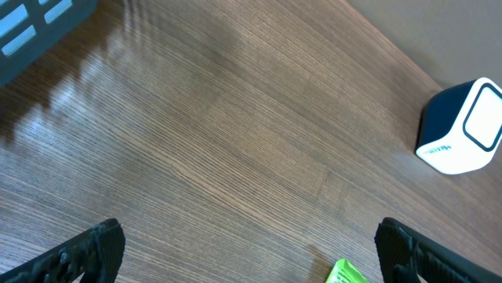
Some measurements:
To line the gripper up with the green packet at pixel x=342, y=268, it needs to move 3.9 in right.
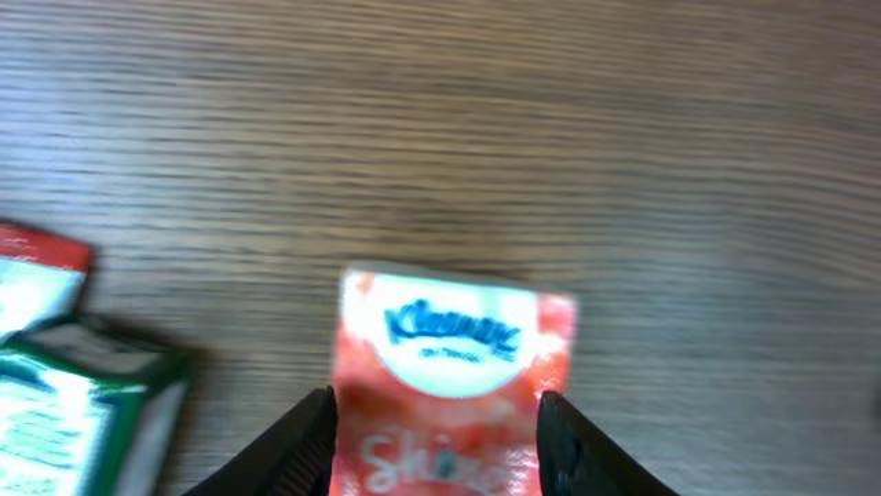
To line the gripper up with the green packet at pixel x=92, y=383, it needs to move 2.8 in left.
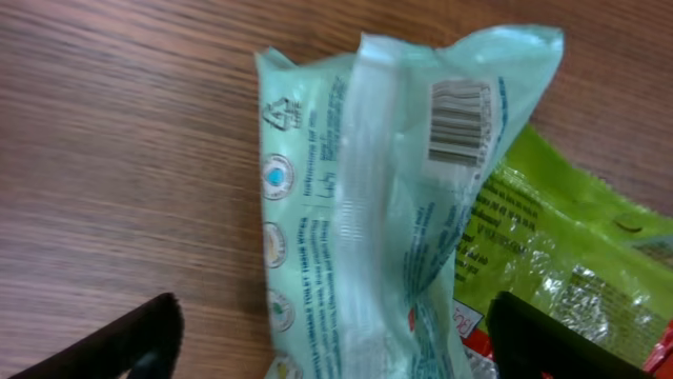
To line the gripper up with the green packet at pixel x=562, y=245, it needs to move 3.4 in right.
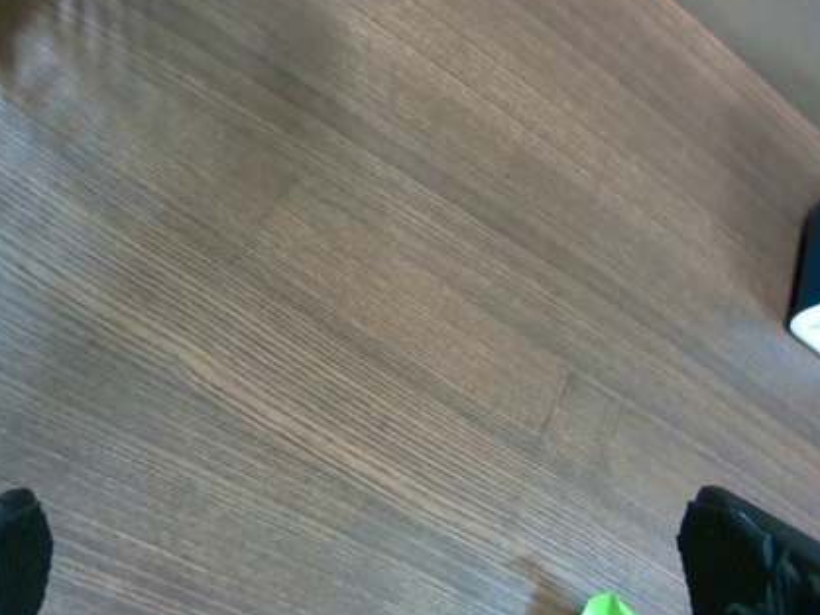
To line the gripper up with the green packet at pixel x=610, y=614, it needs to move 4.1 in right.
